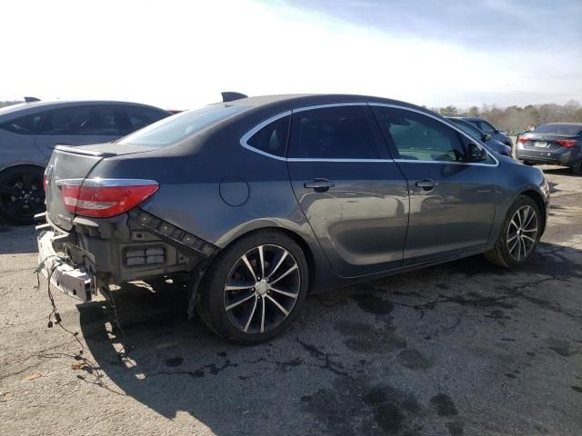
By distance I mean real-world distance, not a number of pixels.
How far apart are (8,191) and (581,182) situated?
43.2 ft

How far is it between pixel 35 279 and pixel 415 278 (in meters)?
3.59

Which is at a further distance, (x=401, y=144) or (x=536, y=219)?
(x=536, y=219)

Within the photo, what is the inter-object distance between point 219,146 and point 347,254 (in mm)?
1268

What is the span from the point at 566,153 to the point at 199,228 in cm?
1389

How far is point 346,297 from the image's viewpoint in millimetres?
4199

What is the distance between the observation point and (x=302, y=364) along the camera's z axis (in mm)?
3059

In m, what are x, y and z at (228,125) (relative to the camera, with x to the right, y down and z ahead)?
(-0.41, -0.61, 3.19)

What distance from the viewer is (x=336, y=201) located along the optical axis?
135 inches

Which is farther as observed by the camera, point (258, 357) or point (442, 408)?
point (258, 357)

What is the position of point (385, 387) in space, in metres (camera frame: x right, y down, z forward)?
(0.55, 0.99, 2.81)

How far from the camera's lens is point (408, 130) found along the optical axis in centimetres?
410

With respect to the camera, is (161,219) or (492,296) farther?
(492,296)

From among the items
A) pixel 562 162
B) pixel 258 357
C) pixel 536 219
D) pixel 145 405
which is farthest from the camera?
pixel 562 162

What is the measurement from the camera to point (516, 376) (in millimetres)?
2967

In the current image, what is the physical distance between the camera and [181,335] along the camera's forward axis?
3.40 metres

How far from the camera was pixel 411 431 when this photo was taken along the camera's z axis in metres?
2.43

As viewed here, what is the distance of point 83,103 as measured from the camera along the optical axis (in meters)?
6.95

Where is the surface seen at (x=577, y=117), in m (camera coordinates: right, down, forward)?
(28.60, -10.02, 47.88)

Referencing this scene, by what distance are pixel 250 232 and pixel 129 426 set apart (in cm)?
130

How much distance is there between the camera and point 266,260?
129 inches

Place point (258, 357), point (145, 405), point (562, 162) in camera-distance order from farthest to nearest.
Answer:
point (562, 162), point (258, 357), point (145, 405)

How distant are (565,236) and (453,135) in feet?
10.8
